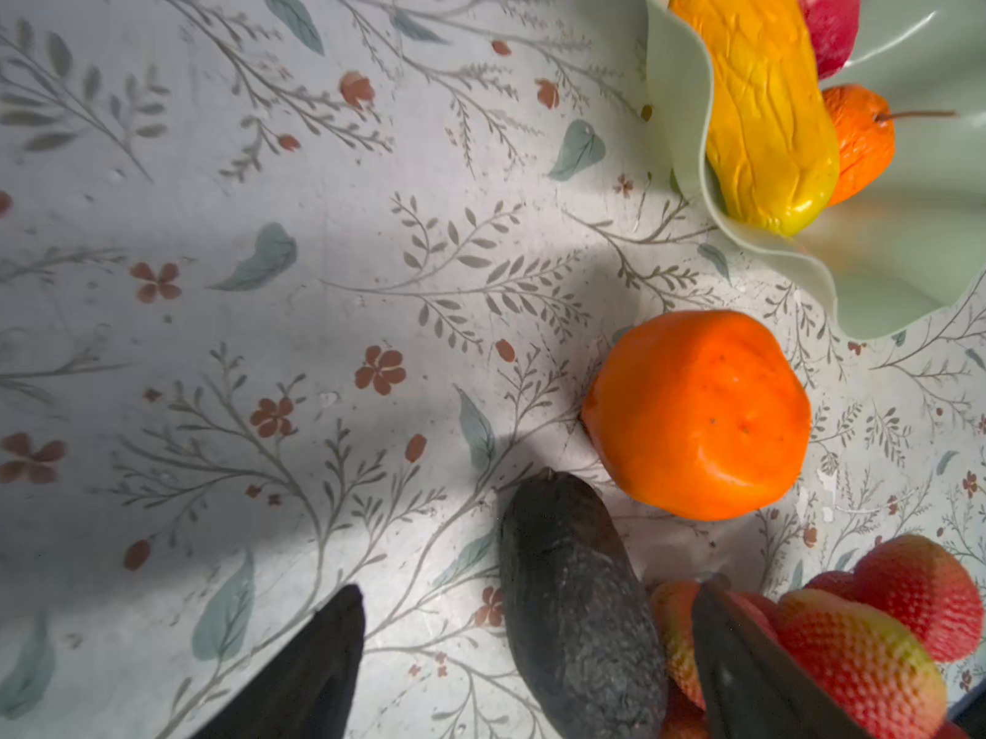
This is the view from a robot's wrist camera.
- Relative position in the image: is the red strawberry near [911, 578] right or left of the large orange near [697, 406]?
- right
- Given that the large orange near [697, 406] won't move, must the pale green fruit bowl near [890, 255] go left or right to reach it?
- left
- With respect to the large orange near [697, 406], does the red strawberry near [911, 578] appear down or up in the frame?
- down
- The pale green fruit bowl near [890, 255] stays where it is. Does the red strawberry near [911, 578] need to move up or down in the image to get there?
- up
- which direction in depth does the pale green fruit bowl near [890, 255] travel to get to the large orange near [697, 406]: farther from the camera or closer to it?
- closer
